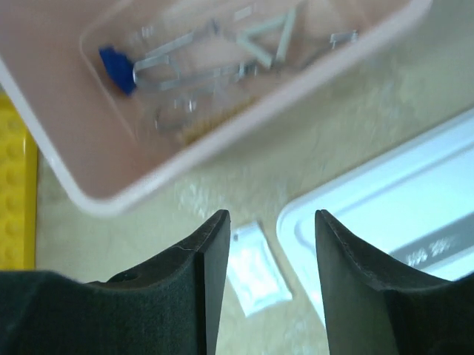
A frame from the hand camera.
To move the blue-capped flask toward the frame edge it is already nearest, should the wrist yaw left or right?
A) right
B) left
A)
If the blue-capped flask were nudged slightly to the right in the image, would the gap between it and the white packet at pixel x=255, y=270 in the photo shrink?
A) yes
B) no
A)
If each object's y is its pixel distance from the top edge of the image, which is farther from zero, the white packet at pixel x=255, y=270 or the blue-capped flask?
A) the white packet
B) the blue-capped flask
A)
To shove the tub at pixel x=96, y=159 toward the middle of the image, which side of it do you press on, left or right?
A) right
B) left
B)
